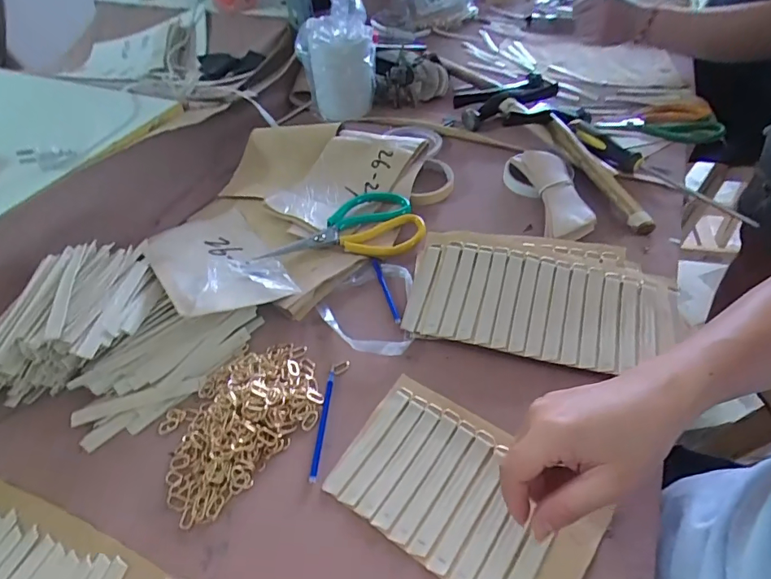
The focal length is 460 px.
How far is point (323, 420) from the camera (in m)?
0.40
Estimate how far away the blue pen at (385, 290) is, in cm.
49.4
